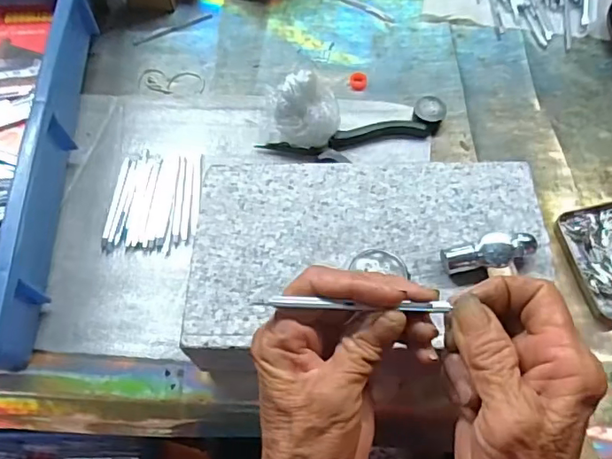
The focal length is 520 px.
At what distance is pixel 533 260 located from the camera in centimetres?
34.4

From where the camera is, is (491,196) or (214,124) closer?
(491,196)

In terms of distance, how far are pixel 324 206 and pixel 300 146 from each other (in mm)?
112

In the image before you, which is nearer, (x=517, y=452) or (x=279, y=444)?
(x=517, y=452)

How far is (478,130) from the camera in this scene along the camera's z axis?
1.609 feet

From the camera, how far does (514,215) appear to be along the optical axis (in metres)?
0.362

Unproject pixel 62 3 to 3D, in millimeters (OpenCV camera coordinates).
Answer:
(-223, -207, 480)

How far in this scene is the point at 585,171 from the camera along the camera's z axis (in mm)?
468

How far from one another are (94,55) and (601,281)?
21.36 inches

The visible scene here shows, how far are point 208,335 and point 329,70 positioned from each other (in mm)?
324

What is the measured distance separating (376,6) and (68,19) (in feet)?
1.054

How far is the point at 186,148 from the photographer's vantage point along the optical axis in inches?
19.54

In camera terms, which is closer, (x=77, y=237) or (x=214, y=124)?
(x=77, y=237)

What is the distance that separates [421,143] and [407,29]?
157mm

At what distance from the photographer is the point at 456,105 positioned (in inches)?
19.97

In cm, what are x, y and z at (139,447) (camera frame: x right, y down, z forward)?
(-18.7, 24.4, 58.7)

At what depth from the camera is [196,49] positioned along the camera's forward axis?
1.858 feet

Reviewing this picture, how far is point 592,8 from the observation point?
1.793 ft

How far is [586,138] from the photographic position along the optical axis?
484 millimetres

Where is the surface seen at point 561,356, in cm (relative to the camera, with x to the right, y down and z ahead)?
(10.6, 5.2, 21.0)

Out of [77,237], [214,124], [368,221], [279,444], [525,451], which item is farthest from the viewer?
[214,124]

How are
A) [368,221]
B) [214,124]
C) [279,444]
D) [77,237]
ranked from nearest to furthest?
[279,444] → [368,221] → [77,237] → [214,124]

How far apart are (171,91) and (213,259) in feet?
0.833
